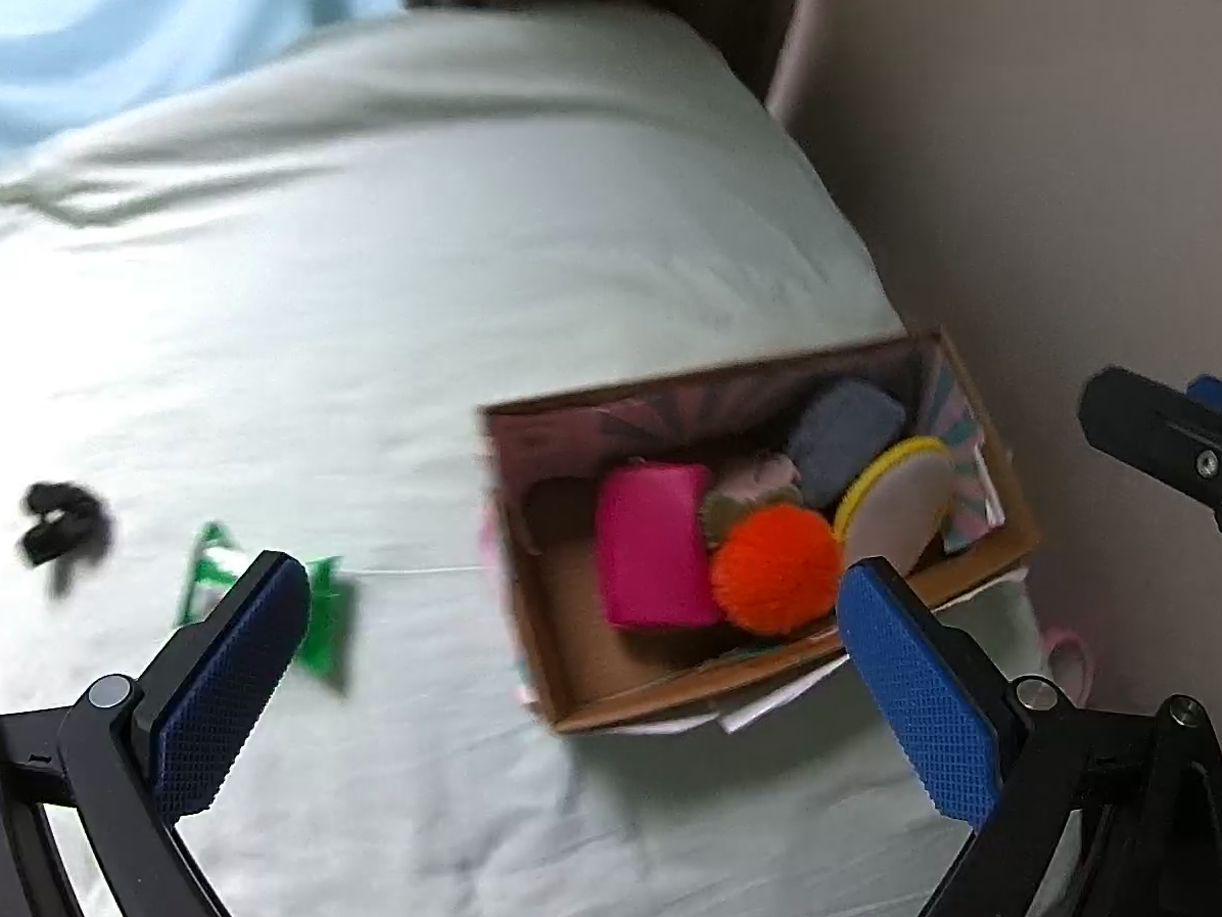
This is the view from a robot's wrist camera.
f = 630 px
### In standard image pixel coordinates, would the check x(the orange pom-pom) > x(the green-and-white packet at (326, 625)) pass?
Yes

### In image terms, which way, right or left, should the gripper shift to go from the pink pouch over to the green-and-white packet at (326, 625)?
Left

